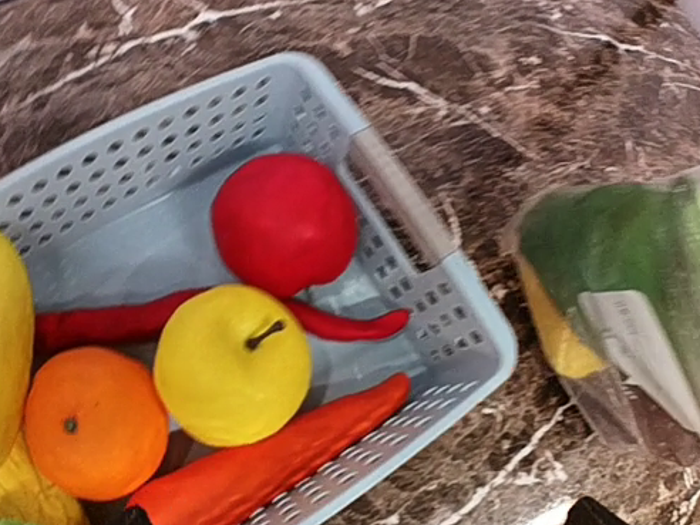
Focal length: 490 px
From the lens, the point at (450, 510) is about 10.7 inches away.
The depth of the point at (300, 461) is 9.1 inches.
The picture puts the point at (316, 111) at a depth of 10.4 inches.
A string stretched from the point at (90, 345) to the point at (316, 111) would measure 7.1 inches.
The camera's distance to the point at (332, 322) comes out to 10.7 inches.
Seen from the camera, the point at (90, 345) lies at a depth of 9.4 inches.
